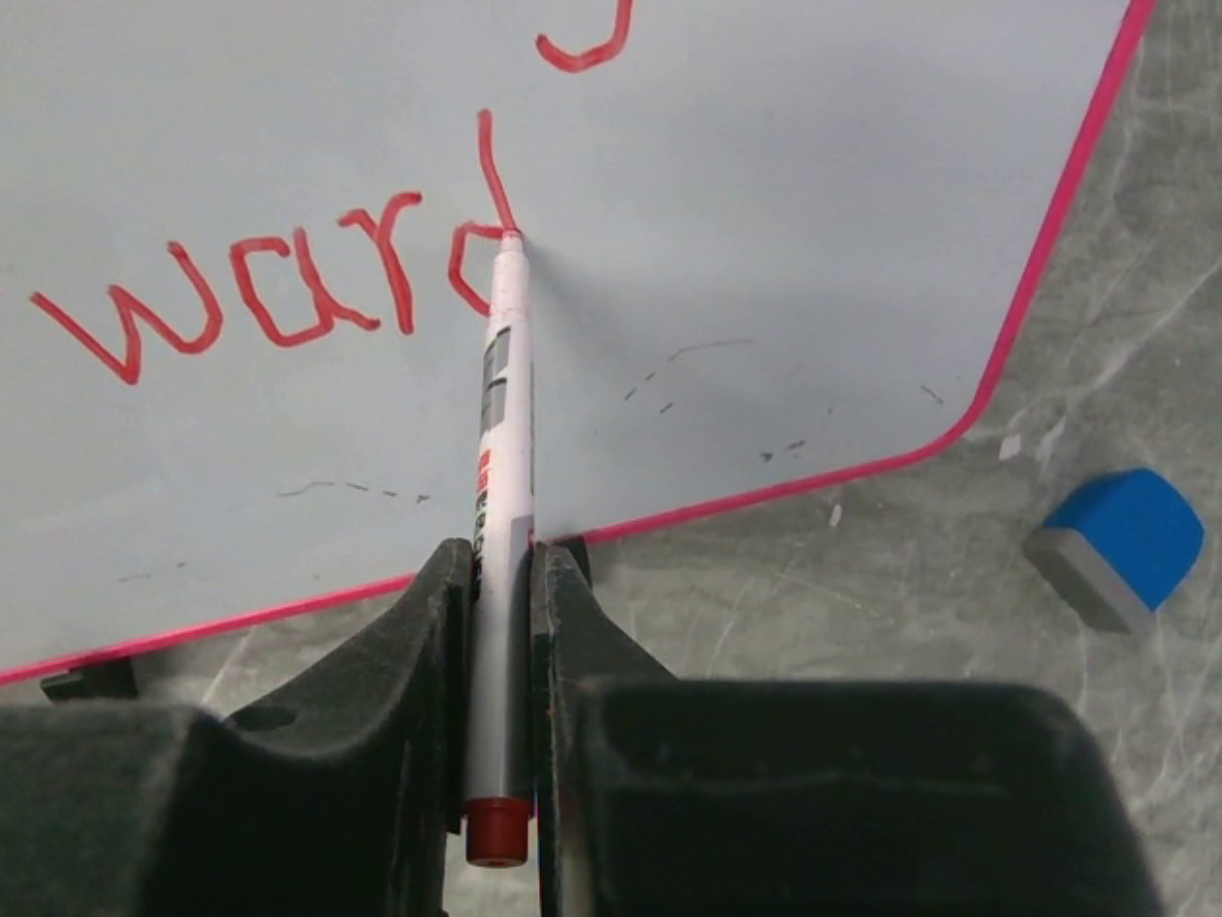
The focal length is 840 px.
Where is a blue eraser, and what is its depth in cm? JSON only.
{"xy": [1116, 542], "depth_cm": 29.6}
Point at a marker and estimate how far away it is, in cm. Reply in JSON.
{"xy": [495, 720], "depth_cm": 11.3}
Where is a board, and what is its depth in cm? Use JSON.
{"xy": [103, 227], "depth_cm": 16.2}
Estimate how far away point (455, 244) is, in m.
0.18
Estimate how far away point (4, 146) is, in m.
0.15
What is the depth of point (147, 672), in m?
0.29
